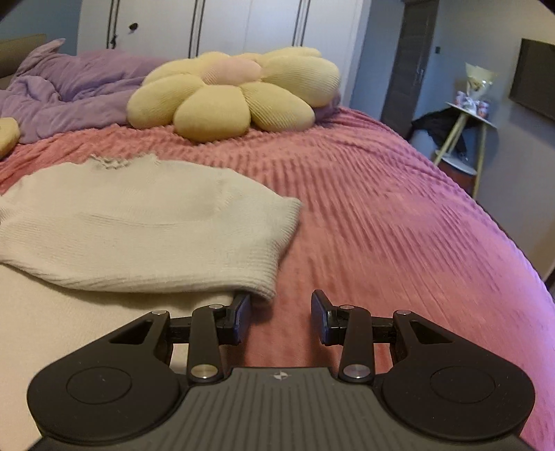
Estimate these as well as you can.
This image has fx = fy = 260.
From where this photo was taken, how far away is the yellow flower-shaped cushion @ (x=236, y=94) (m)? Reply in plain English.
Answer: In camera coordinates, the yellow flower-shaped cushion @ (x=236, y=94) has a depth of 0.494 meters.
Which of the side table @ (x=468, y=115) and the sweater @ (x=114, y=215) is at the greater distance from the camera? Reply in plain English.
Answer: For the side table @ (x=468, y=115) versus the sweater @ (x=114, y=215), the deeper object is the side table.
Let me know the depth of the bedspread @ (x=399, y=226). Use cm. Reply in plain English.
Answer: The z-distance from the camera to the bedspread @ (x=399, y=226) is 27.5 centimeters.
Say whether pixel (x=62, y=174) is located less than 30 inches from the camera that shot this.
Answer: Yes.
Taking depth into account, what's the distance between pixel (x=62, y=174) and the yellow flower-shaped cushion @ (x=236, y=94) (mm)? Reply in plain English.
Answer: The segment joining pixel (x=62, y=174) and the yellow flower-shaped cushion @ (x=236, y=94) has a length of 383 millimeters.
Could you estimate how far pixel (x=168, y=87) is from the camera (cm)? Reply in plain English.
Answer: The z-distance from the camera to pixel (x=168, y=87) is 48.1 centimeters.
